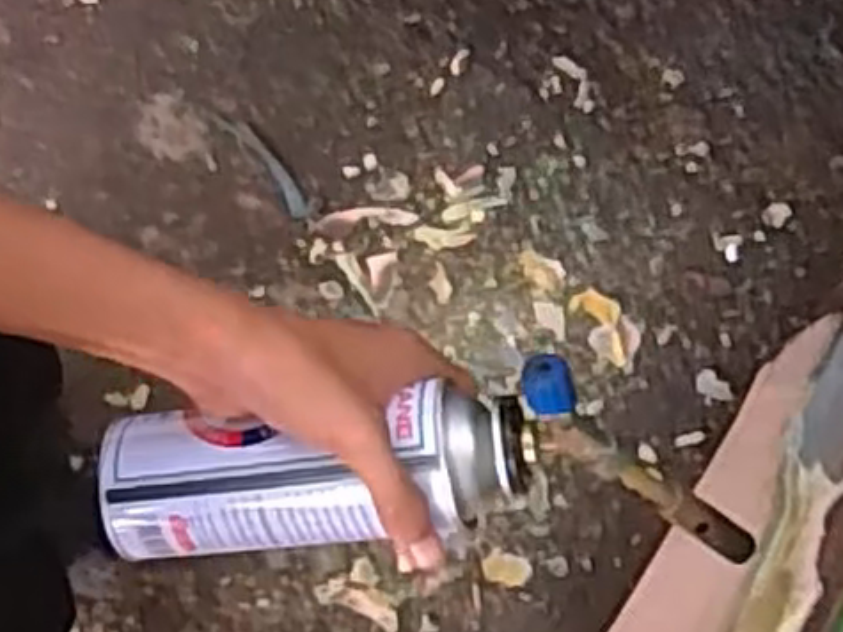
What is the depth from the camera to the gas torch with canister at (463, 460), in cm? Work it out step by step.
Edges: (102, 534), (754, 538)
True size across the line of sight: about 28.2 cm
Size in the image = sqrt((754 - 102)^2 + (538 - 534)^2) = 652 px
Focal length: about 1250 px
Distance from the camera = focal length * true size / size in the image = 1250 * 28.2 / 652 = 54.1 cm
